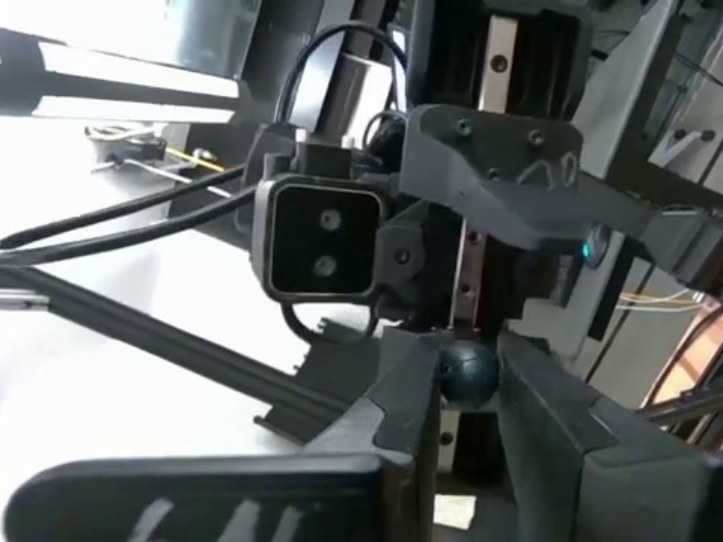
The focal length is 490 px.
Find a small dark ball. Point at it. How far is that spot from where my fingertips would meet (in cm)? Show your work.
Where the fingertips would meet: pixel (474, 355), depth ≈ 10.9 cm
Small dark ball: pixel (466, 374), depth ≈ 9.8 cm
Ahead = object depth - fingertip depth = 9.8 - 10.9 = -1.1 cm
Right of the fingertips ≈ -0.3 cm
Down from the fingertips ≈ 0.2 cm
Straight-line distance = √(ahead² + right² + down²) = √((-1.1)² + (-0.3)² + 0.2²) = 1.2 cm
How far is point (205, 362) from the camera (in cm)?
59.6
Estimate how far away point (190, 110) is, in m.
2.037
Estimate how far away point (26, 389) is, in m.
2.759
